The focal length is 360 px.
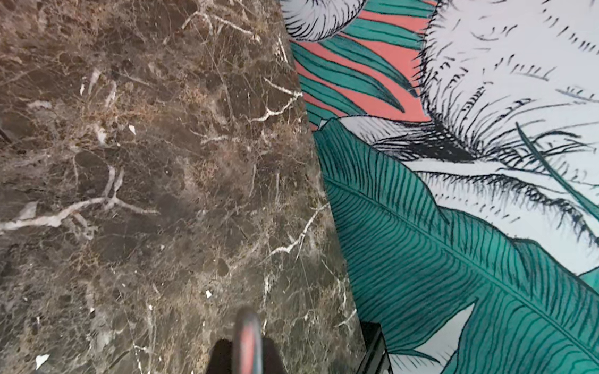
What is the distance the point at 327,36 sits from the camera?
63.8 centimetres

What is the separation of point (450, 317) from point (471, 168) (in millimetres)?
233

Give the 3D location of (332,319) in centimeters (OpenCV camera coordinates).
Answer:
(4.2, 17.5, 55.0)

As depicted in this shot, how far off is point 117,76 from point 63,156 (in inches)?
3.30

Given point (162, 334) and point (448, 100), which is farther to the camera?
point (448, 100)

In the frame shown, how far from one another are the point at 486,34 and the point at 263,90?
1.082ft

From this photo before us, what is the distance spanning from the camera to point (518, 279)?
0.598 metres

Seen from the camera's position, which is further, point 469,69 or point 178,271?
point 469,69

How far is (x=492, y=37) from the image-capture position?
1.781 ft

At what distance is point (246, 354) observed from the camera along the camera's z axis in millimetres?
81

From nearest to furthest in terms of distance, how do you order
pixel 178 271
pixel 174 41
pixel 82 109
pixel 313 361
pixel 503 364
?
pixel 82 109 → pixel 178 271 → pixel 174 41 → pixel 313 361 → pixel 503 364

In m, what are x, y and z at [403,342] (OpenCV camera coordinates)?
(0.174, 0.252, 0.693)

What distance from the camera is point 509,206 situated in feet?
1.902

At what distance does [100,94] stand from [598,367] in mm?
707

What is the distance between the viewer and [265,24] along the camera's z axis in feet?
1.710

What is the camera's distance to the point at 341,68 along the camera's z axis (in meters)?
0.638

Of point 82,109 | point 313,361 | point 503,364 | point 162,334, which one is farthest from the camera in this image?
point 503,364

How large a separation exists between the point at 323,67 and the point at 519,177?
336mm

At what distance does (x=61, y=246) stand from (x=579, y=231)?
62.3cm

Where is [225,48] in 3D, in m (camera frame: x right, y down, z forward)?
(-0.093, -0.159, 0.418)

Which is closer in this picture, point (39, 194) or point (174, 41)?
point (39, 194)

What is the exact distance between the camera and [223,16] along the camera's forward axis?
42.6cm

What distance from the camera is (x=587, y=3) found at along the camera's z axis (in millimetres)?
496
